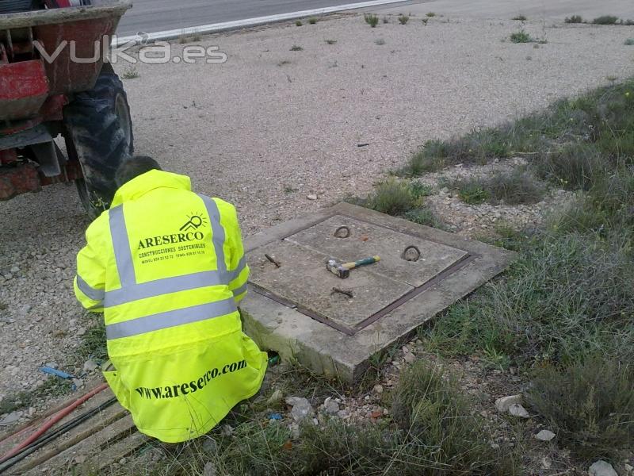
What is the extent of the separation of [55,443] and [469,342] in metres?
2.05

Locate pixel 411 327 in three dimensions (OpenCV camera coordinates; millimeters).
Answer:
(489, 461, 3301)

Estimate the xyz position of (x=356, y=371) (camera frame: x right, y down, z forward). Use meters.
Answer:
(0.19, 0.63, 3.03)

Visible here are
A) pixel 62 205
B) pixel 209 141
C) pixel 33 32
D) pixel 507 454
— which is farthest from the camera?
pixel 209 141

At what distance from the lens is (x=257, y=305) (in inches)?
141

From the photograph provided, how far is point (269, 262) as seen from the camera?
404 cm

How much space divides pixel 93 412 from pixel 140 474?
0.67 meters

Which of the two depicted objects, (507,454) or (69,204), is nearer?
(507,454)

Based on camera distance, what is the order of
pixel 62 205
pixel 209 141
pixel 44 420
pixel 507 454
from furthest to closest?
pixel 209 141, pixel 62 205, pixel 44 420, pixel 507 454

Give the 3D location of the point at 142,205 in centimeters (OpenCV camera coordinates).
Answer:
(-72, -13, 262)

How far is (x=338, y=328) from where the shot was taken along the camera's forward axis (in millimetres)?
3334

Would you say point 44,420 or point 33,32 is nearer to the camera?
point 44,420

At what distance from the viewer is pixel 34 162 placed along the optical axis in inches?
181

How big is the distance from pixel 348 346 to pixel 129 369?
42.9 inches

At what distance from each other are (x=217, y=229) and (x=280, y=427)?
2.96 feet

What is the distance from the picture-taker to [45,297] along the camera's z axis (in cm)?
406

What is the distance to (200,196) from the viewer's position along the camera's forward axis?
2.79m

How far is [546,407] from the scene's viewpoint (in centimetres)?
270

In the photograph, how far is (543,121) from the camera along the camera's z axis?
253 inches

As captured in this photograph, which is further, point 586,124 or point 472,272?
point 586,124

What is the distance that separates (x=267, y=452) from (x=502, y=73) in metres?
7.71

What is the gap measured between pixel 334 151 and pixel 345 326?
3235 mm

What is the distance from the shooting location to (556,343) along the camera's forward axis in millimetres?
3160
